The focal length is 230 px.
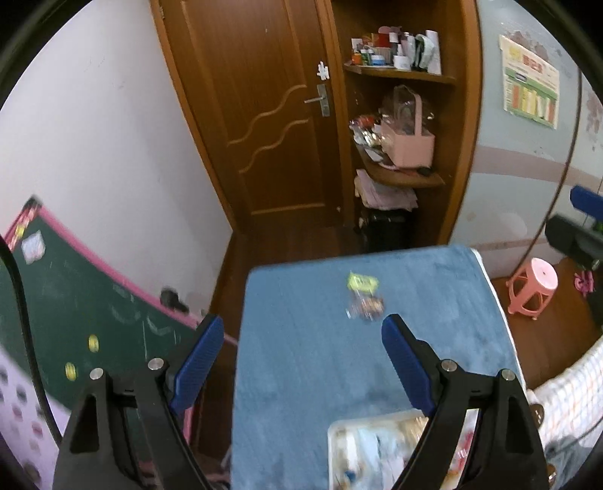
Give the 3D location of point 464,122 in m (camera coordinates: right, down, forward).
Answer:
(0.525, -0.426, 0.507)

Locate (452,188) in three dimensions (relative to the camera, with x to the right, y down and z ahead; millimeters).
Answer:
(569, -252, 699)

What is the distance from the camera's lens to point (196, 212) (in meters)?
1.264

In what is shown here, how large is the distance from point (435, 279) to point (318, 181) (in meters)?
1.105

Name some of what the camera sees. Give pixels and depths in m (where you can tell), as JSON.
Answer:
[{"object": "white tray", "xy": [335, 430], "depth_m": 0.297}, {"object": "clear packet", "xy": [365, 306]}, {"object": "green chalkboard", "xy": [75, 313]}, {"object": "yellow-green packet", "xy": [362, 282], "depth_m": 0.560}, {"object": "blue table", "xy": [320, 357], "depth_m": 0.466}]

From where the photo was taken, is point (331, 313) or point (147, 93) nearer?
point (331, 313)

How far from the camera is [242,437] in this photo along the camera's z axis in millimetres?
364

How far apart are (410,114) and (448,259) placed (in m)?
0.551

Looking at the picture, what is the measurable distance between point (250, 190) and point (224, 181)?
0.632ft

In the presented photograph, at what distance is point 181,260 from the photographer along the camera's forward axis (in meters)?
1.106

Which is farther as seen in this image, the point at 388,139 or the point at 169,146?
the point at 169,146

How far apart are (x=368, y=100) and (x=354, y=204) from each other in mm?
727

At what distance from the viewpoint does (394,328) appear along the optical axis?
0.095 meters

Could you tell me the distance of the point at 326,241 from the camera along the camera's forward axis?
1648 millimetres

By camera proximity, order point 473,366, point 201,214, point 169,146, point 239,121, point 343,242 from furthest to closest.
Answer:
point 343,242 → point 201,214 → point 239,121 → point 169,146 → point 473,366

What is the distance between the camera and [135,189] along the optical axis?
2.550ft

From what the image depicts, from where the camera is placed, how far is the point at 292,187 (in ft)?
4.958

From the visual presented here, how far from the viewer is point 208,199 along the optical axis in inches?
55.54
